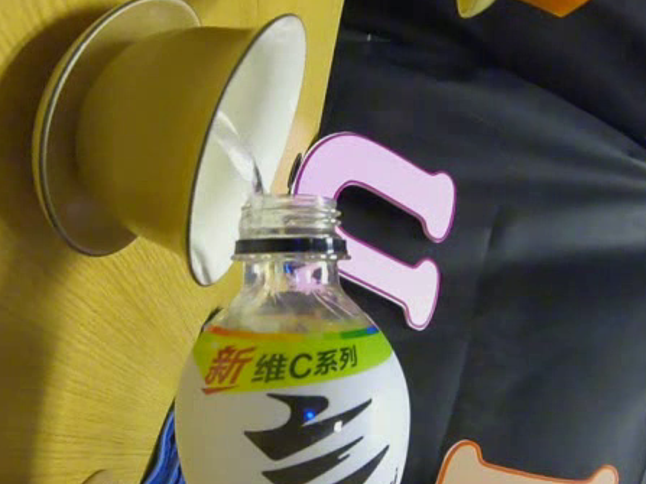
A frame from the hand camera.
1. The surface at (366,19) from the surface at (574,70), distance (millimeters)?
393 millimetres
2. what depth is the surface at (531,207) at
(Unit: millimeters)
691 millimetres
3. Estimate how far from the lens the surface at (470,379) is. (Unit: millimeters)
658 millimetres
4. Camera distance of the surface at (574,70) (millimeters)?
720 millimetres
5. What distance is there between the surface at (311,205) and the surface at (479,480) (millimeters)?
683 millimetres
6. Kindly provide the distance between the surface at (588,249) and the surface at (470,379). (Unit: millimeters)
313 millimetres
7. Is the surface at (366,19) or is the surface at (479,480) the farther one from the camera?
the surface at (366,19)
